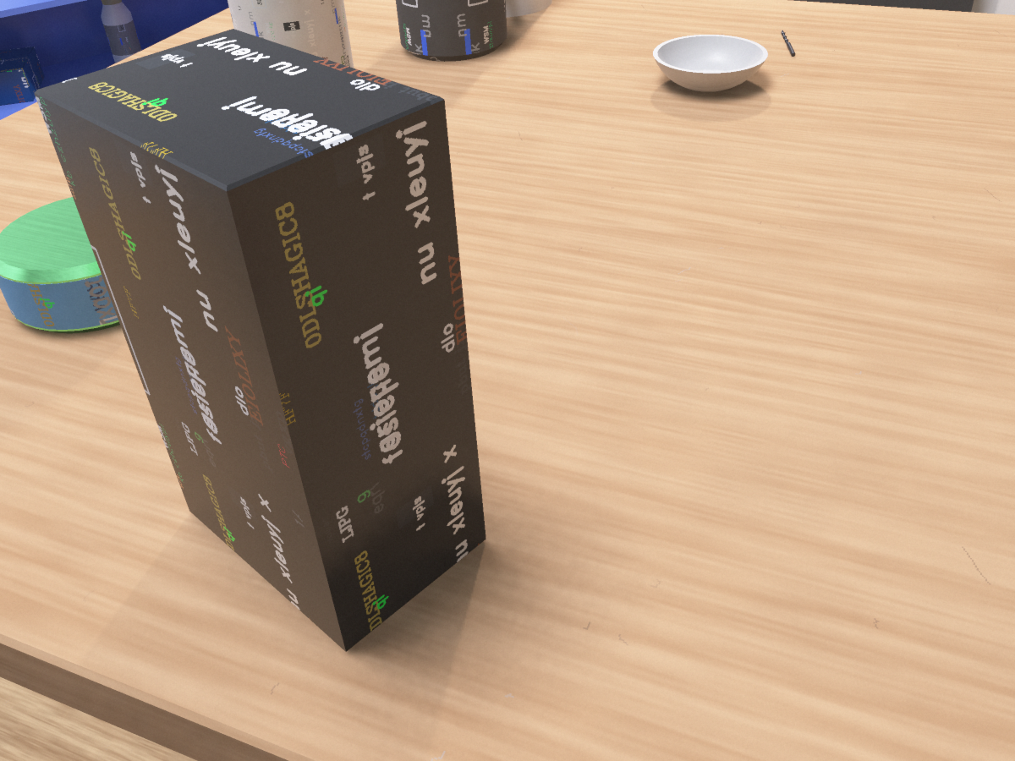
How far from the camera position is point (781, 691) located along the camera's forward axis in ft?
0.896

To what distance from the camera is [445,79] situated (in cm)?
68.3

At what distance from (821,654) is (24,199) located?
0.511 meters

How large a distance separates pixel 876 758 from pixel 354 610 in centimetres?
15.5

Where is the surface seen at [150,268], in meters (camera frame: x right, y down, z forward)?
(-0.095, -0.030, 0.248)

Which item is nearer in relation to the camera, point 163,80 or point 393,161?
point 393,161

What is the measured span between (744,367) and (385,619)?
189 mm

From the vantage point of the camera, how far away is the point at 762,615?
295mm

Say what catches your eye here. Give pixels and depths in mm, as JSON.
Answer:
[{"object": "bowl", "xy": [710, 60], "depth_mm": 667}]

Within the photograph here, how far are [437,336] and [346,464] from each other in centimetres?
4.4

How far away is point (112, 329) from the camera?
0.443 metres

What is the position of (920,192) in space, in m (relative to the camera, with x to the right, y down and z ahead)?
(0.226, -0.103, 0.510)

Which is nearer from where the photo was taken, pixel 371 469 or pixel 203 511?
pixel 371 469

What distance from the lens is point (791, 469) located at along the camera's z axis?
1.133 ft

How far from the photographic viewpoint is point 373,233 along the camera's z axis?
22.8cm

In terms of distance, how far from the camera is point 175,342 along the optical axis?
10.33 inches

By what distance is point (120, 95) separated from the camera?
23.9cm

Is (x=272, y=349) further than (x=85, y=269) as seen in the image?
No
